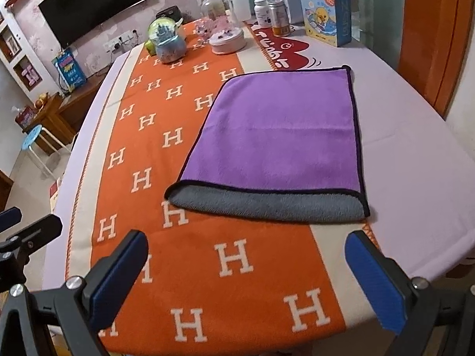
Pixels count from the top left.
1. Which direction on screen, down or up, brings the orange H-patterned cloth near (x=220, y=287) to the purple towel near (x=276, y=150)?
Up
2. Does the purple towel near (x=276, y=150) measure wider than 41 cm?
Nope
